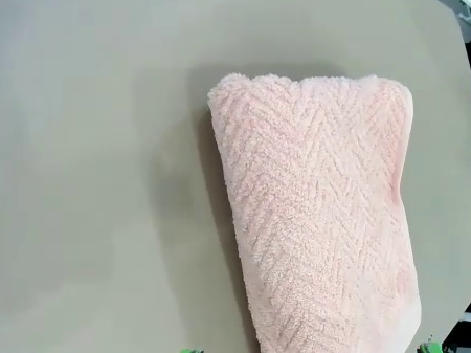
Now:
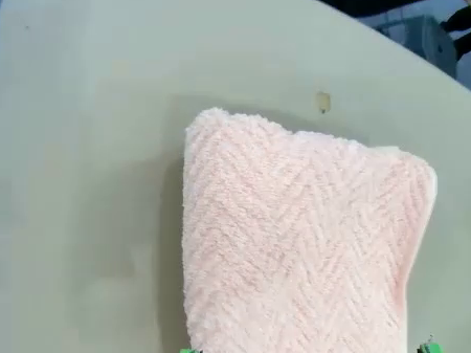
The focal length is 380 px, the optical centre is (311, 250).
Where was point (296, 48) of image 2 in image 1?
out of view
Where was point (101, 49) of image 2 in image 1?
out of view
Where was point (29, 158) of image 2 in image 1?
out of view
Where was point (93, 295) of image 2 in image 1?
out of view
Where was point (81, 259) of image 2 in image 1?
out of view
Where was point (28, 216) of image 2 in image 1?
out of view
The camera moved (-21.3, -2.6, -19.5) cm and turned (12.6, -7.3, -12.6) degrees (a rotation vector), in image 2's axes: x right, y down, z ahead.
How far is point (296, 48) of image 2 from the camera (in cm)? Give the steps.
In image 1: out of view, so can't triangulate
Estimated depth ≈ 28.4 cm
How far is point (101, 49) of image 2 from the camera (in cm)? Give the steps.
In image 1: out of view, so can't triangulate
Estimated depth ≈ 18.5 cm
